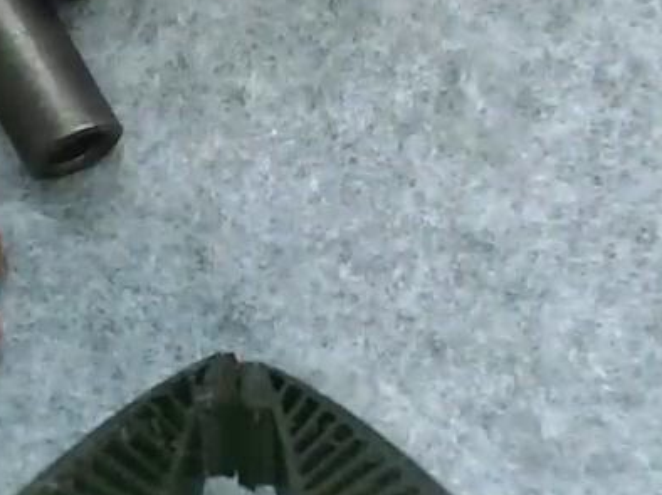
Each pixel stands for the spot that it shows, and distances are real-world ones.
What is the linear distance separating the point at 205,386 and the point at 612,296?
74 mm

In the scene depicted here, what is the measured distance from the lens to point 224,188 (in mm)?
142

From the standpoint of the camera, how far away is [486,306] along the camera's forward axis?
0.454 ft

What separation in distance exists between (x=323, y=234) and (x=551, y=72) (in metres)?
0.052

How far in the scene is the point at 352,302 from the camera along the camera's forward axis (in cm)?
13.9

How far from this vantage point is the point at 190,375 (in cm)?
11.9

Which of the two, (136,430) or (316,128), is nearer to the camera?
(136,430)

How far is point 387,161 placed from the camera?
0.141 metres

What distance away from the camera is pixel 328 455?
0.105 m

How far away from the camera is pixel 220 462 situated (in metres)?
0.115

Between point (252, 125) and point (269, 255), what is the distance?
0.082 ft

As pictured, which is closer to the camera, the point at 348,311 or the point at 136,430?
the point at 136,430

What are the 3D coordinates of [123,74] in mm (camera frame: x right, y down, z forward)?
(-40, -33, 145)

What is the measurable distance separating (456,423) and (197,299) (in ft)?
0.171

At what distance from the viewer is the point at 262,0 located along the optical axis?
145mm

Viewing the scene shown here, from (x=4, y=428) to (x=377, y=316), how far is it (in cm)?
7.1

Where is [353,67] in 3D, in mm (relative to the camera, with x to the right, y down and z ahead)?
(4, -34, 143)

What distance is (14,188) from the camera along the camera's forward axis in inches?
5.66

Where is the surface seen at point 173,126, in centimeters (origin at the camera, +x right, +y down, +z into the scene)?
(-3.0, -2.3, 14.4)
